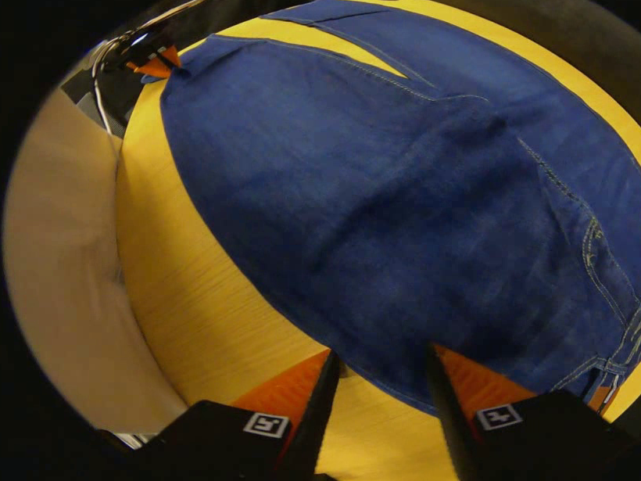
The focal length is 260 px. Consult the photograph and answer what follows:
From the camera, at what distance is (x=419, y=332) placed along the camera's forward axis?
11.5cm

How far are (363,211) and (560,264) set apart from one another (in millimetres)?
126

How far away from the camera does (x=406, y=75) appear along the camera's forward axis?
150 mm

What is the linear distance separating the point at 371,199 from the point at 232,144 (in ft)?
0.406

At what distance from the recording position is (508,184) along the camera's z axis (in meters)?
0.112

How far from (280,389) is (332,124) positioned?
0.174 meters

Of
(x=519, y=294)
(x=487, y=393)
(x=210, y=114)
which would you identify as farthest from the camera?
(x=210, y=114)

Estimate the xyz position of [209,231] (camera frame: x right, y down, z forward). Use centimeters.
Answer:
(-8.0, -0.8, 16.8)

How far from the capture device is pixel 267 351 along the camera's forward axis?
5.51 inches

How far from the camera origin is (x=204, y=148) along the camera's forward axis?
0.187 m

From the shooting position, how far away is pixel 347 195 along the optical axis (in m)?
0.137

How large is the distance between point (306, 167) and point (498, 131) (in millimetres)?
128

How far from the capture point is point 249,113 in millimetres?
180

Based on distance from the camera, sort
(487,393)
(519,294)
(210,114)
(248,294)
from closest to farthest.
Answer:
(487,393), (519,294), (248,294), (210,114)

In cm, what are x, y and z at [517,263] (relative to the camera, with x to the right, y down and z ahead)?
(10.6, 1.4, 10.5)

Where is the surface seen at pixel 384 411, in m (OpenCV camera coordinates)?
(0.031, 0.116, 0.112)

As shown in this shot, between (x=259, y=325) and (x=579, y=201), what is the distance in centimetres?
22.5

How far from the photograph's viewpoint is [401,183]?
0.421ft

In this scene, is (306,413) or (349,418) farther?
(349,418)

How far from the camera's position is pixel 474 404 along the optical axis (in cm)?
6.0

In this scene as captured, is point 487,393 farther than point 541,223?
No

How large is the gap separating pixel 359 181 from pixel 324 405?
0.129 meters

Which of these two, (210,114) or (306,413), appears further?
(210,114)
